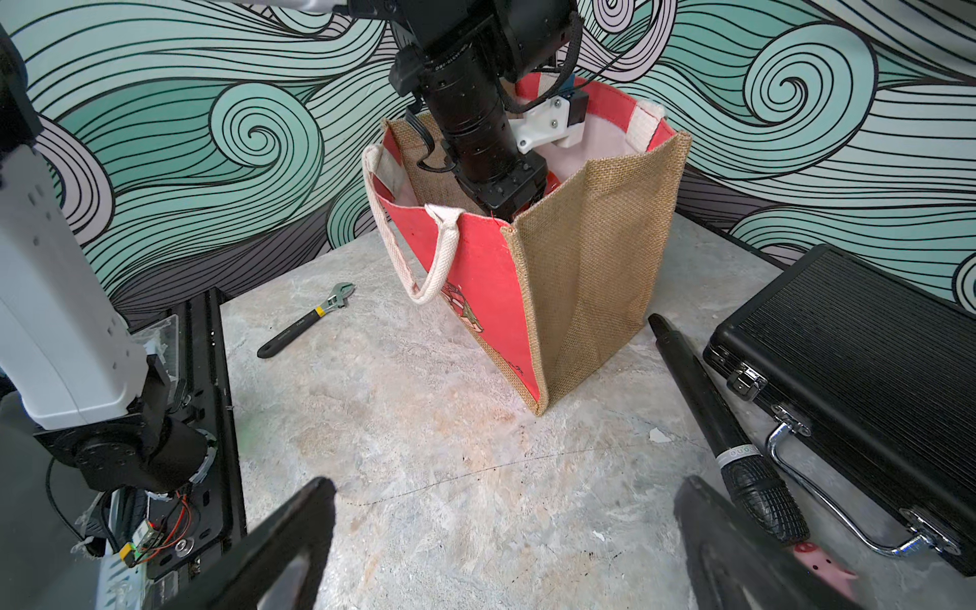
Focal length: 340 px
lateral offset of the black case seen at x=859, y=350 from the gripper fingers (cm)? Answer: Right 35.6cm
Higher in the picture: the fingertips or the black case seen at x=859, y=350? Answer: The black case seen at x=859, y=350
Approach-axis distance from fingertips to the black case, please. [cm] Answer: About 22.2cm
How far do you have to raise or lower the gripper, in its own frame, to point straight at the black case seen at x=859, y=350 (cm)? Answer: Down 10.4cm
